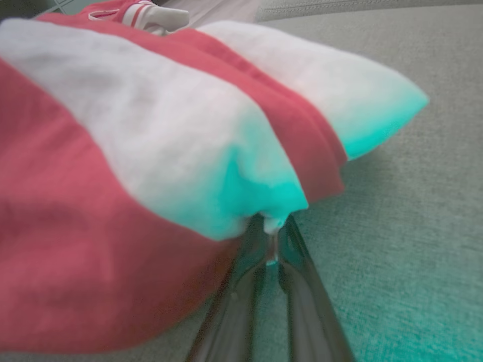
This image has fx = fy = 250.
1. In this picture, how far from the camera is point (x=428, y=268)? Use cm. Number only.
7.2
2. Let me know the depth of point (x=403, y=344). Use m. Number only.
0.063
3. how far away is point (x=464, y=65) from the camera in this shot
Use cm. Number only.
12.5
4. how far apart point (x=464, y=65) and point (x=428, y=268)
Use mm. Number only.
123
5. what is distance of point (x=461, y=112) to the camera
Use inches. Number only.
4.1
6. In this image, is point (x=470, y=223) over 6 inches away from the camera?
nope
